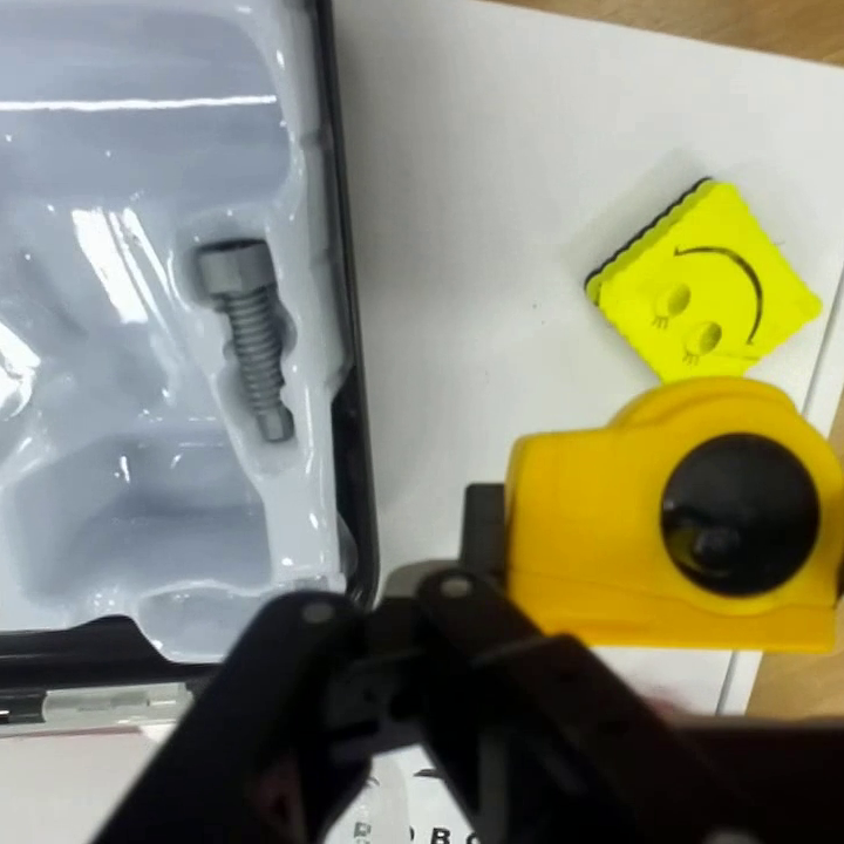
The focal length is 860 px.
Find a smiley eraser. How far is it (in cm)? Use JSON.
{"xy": [712, 283], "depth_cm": 25.0}
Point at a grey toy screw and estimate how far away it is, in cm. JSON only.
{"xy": [252, 334], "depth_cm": 22.0}
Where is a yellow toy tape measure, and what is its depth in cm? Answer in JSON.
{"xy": [640, 529], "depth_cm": 15.8}
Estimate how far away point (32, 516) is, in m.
0.243
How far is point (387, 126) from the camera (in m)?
0.254
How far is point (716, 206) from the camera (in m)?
0.244
